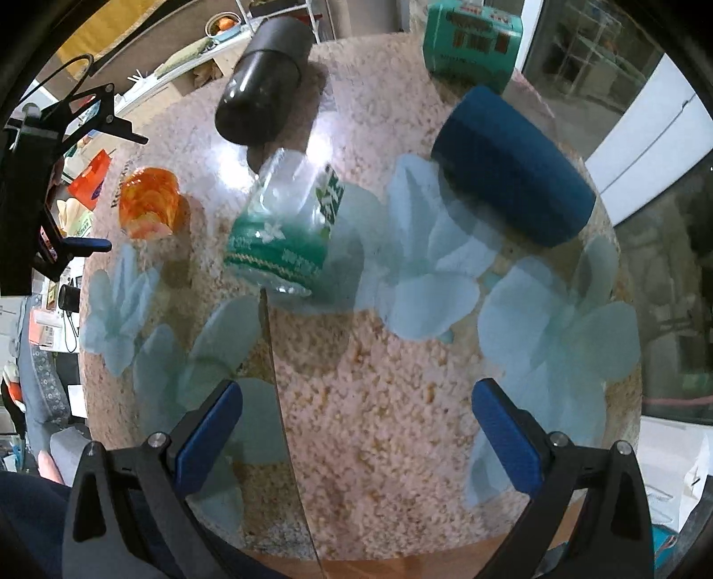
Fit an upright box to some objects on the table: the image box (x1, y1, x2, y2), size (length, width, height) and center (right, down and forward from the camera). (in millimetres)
dark blue cup: [431, 86, 595, 247], [114, 51, 74], [112, -81, 155] mm

